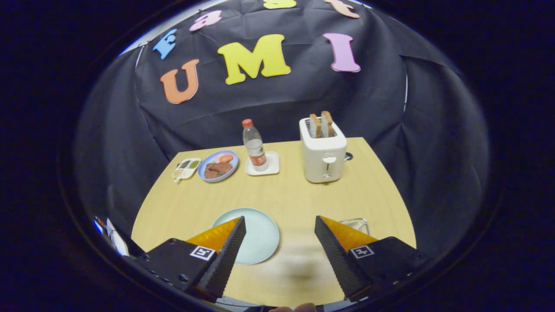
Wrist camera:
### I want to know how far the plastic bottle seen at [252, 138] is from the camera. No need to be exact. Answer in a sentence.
The distance between the lens and the plastic bottle seen at [252, 138] is 44 cm.

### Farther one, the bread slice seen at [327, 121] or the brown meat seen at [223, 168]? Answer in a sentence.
Between the bread slice seen at [327, 121] and the brown meat seen at [223, 168], the object deeper in the scene is the brown meat.

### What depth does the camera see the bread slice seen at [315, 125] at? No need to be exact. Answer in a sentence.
The bread slice seen at [315, 125] has a depth from the camera of 41 cm.

